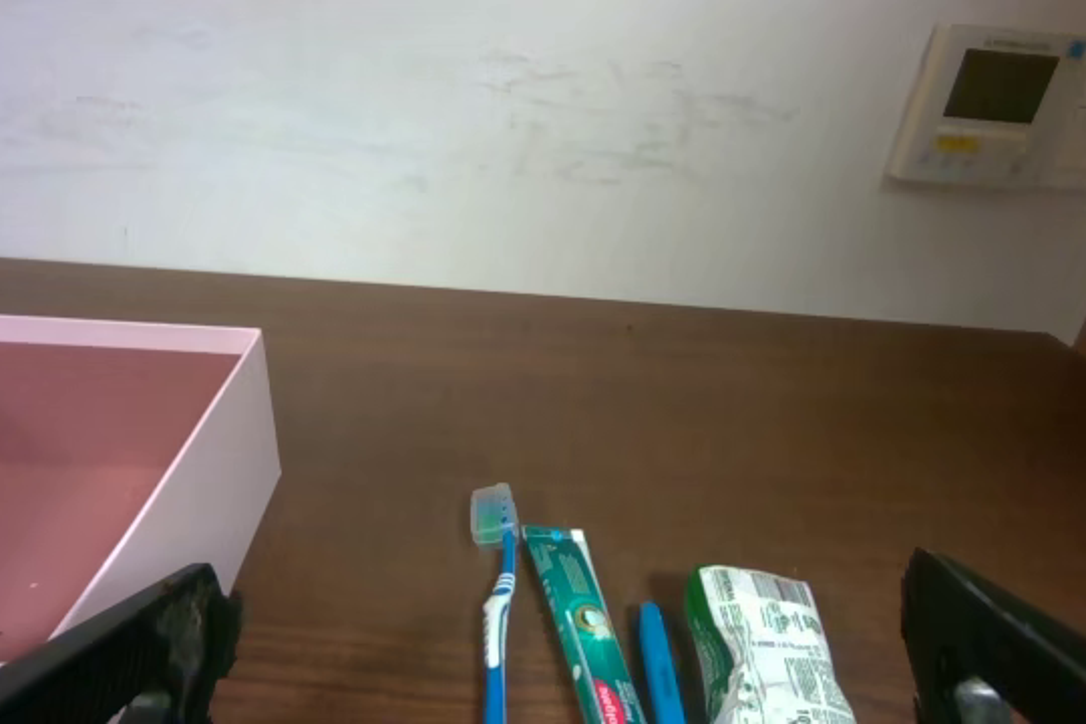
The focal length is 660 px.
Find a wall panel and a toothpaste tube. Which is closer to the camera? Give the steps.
Wall panel: pixel (1004, 105), depth ≈ 55.6 cm
Toothpaste tube: pixel (576, 616), depth ≈ 28.0 cm
Comparison: 28.0 < 55.6
Closer: toothpaste tube
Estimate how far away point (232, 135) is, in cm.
55.8
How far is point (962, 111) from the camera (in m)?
0.56
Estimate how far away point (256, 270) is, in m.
0.62
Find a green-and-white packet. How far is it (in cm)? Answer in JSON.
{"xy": [767, 644], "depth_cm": 26.0}
